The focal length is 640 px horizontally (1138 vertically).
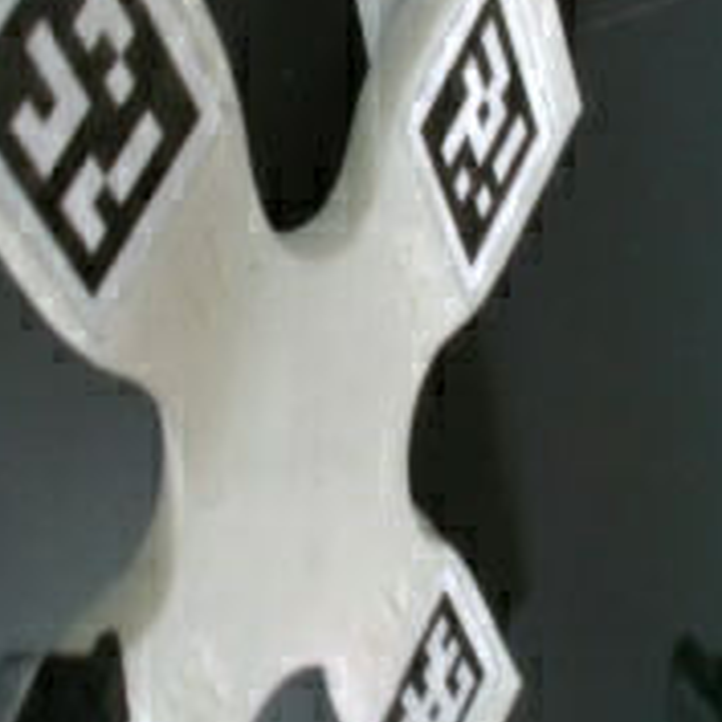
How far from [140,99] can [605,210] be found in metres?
0.096

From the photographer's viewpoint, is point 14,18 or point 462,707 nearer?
point 14,18

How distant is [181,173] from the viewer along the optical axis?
0.083 m

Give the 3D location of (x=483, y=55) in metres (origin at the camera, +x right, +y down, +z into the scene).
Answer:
(0.020, -0.028, 0.107)

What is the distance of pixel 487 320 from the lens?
0.454ft

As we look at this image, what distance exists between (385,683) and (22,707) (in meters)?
0.065

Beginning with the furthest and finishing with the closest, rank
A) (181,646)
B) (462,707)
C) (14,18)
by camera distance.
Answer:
1. (462,707)
2. (181,646)
3. (14,18)

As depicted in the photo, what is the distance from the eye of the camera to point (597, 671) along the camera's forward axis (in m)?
0.152

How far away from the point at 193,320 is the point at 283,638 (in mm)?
35

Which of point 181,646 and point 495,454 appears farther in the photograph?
point 495,454

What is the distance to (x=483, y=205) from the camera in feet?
0.369

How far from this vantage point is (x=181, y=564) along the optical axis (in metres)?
0.094

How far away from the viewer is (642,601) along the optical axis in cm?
14.9

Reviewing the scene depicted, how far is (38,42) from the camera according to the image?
0.072m

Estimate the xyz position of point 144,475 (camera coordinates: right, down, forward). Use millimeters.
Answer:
(-49, 15, 147)

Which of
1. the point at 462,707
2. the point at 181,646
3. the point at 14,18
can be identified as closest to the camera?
the point at 14,18

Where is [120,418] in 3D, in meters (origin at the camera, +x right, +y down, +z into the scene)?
(-0.054, 0.007, 0.145)

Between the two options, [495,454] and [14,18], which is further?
[495,454]

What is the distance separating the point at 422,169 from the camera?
0.341 feet

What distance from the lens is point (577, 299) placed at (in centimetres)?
13.8

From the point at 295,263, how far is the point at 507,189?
0.042 metres
